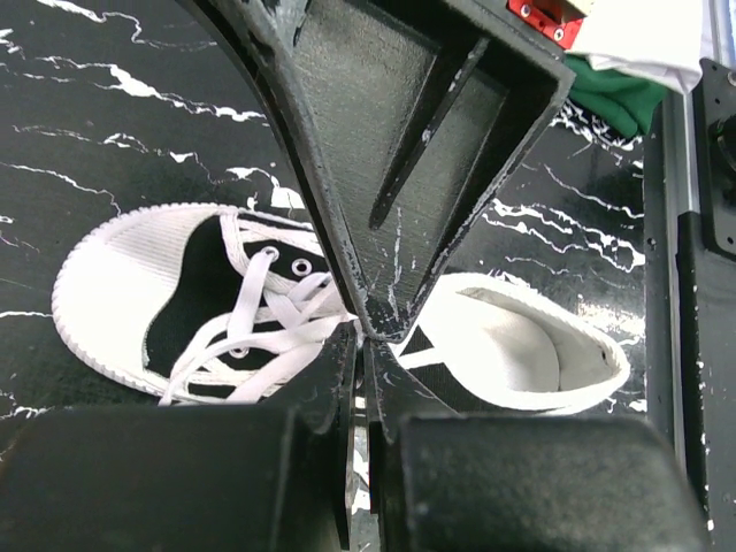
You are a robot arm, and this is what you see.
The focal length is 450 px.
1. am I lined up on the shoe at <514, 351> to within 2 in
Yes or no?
no
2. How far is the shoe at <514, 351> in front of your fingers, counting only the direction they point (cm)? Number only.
3.9
